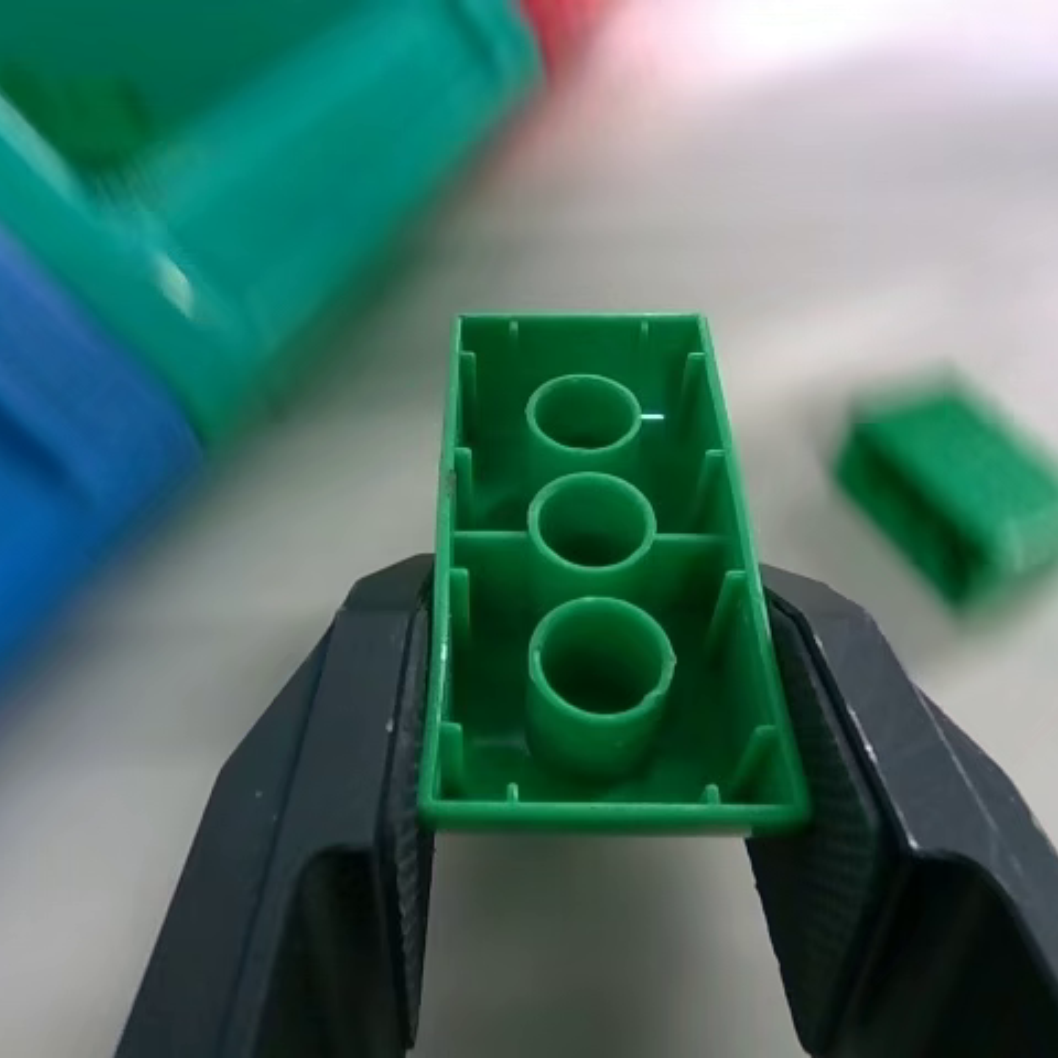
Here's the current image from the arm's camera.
open gripper how much for the small green brick at (x=973, y=501)? 0.035 m
Along the viewing direction, how far away is the small green brick at (x=973, y=501)? 0.122 m
